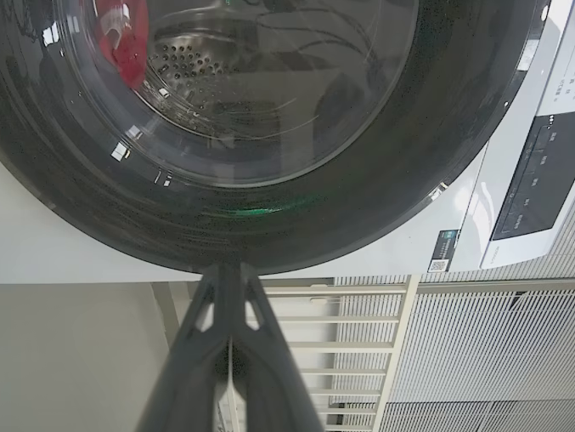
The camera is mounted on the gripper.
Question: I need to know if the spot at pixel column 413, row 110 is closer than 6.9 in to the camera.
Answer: No

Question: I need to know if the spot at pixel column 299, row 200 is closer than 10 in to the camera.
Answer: No

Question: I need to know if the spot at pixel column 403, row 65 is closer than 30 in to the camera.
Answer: Yes

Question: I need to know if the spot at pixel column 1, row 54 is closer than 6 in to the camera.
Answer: No

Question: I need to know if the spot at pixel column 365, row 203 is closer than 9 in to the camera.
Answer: No

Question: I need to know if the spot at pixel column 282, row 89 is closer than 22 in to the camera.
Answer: Yes

